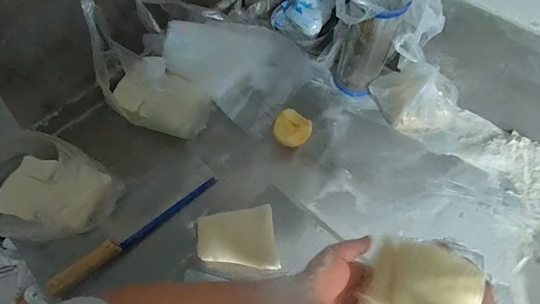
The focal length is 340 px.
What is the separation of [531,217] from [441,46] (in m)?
0.335

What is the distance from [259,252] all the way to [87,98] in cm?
48.0

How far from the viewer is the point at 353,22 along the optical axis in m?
0.618

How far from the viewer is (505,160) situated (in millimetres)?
644

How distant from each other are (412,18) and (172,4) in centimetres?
45.9

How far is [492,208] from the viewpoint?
60.9cm

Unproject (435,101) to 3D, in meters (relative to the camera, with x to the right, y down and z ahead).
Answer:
(0.292, -0.088, 0.634)

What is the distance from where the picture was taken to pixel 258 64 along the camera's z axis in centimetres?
73.3

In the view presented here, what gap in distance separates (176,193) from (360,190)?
0.331 metres

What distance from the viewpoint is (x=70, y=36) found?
1054 mm

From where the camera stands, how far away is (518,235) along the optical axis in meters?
0.586

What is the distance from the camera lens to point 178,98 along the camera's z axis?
2.124 ft

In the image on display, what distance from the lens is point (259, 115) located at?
2.248ft

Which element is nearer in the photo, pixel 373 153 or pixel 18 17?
pixel 373 153

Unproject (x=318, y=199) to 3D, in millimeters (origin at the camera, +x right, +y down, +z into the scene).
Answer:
(86, 85, 614)

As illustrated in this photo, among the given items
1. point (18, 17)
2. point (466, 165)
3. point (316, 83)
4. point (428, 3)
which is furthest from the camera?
point (18, 17)

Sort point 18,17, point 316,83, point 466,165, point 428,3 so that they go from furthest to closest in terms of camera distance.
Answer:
point 18,17, point 316,83, point 466,165, point 428,3

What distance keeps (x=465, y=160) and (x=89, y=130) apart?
2.476 ft

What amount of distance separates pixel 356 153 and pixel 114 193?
0.454 meters

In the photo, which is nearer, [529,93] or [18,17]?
[529,93]

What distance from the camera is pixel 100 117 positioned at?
716 mm

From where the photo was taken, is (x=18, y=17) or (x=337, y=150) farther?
(x=18, y=17)

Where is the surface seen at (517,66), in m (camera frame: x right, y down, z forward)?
(0.400, -0.138, 0.592)
